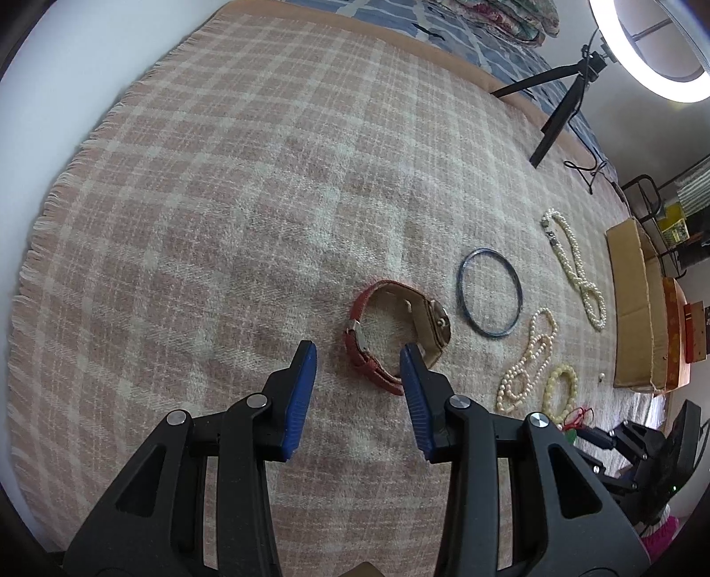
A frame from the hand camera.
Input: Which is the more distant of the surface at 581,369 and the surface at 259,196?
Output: The surface at 581,369
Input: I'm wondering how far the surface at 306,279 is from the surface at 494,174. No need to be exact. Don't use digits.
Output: Eight inches
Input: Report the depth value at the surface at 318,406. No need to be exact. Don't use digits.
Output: Five inches
